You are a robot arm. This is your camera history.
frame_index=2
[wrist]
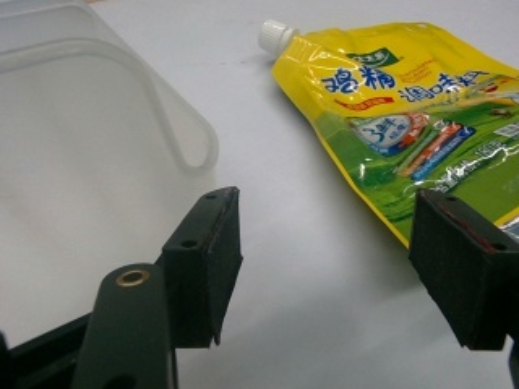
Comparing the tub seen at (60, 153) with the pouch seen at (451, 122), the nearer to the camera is the pouch.
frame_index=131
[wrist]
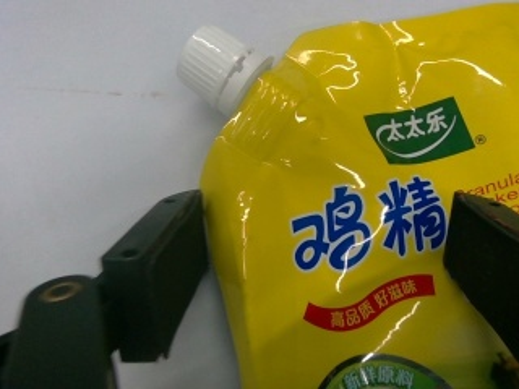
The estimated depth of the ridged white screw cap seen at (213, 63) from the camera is 10 cm.
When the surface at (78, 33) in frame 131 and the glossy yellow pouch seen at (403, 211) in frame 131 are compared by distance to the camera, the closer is the glossy yellow pouch seen at (403, 211) in frame 131.
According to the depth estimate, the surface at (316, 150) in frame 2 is 18 cm from the camera.
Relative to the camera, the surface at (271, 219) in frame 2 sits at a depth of 15 cm.
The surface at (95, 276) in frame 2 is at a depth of 14 cm.
